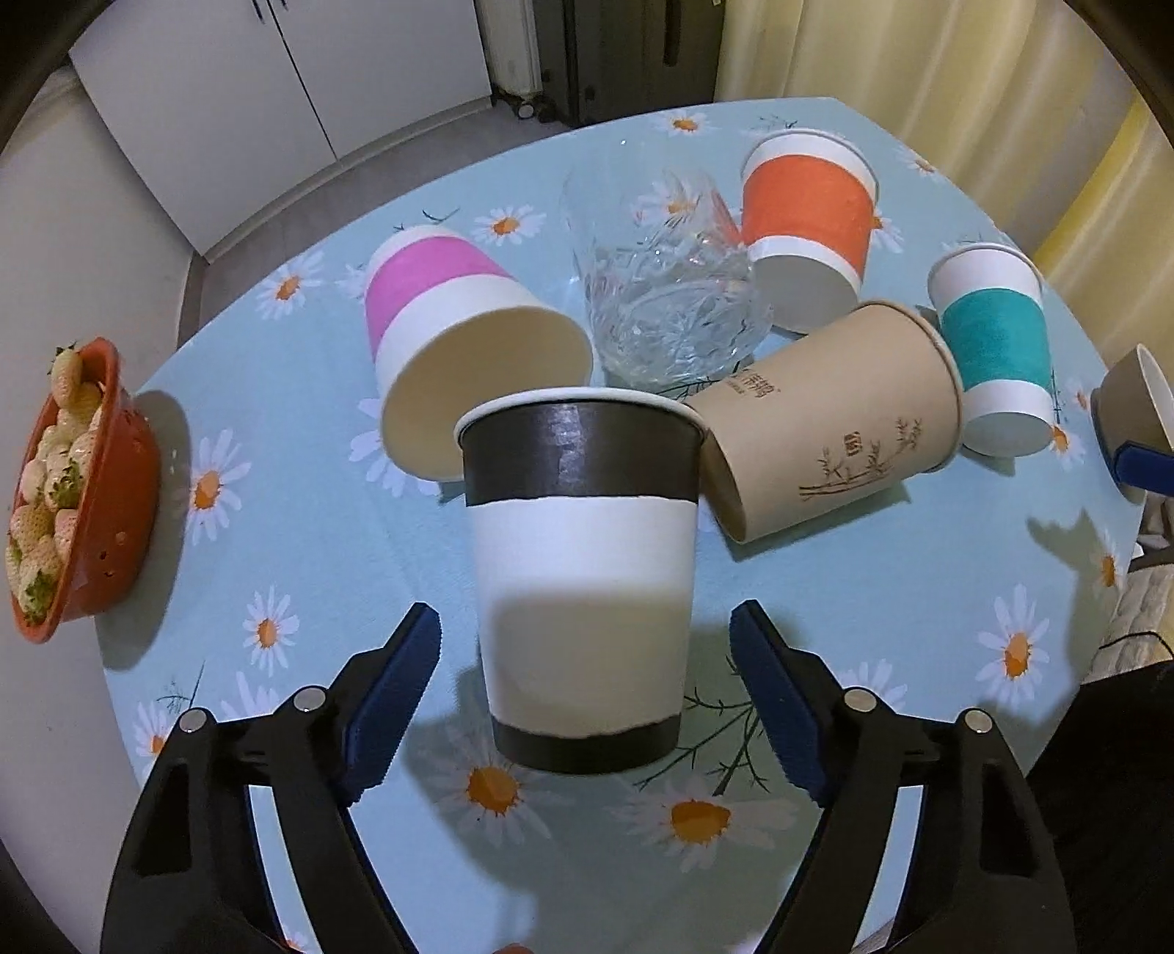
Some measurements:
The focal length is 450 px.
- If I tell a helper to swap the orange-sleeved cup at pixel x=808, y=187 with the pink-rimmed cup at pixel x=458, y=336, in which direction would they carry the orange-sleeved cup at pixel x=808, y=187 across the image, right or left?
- Left.
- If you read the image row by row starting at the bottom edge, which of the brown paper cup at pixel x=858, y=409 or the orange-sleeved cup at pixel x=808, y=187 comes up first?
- The brown paper cup.
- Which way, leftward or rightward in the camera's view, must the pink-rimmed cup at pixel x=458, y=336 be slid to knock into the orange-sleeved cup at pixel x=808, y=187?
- Rightward.
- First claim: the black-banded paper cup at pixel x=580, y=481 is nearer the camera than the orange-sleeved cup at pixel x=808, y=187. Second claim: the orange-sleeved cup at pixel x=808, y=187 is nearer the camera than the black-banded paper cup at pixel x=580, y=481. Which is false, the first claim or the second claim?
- The second claim.
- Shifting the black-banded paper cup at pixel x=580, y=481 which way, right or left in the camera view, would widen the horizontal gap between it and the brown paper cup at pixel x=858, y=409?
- Left.
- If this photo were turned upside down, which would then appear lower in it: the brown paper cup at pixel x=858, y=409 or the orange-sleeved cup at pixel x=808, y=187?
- The orange-sleeved cup.
